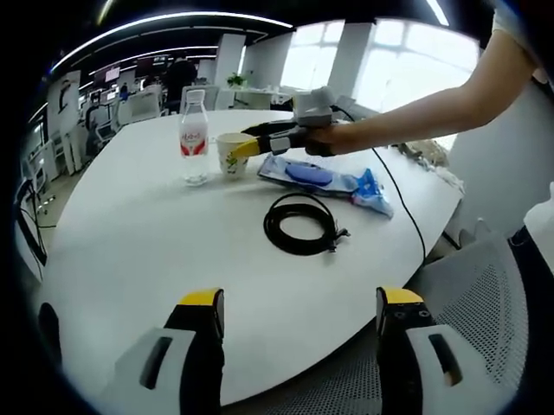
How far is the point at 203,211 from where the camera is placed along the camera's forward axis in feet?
0.88

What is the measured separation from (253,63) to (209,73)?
1479mm

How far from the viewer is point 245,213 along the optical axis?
0.930 feet

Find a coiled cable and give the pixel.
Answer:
[300,223]

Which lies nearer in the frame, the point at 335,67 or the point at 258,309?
the point at 258,309

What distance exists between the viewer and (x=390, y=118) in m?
0.25

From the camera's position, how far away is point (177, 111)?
1765 mm

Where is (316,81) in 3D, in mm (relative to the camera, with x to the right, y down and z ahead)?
(424, -2644, 2960)

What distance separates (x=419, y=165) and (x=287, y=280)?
3.666ft

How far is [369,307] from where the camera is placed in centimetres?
19.6

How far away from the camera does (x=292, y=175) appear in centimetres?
38.8

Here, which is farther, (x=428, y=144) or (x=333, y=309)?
(x=428, y=144)

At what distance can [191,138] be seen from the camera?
9.87 inches

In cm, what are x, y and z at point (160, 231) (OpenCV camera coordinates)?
(-19.7, 2.6, 21.5)

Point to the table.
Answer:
(130, 250)

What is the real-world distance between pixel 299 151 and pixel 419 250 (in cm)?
43.1

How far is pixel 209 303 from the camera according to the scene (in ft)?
0.29

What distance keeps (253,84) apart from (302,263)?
634.7 cm

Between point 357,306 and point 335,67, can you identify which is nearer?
point 357,306
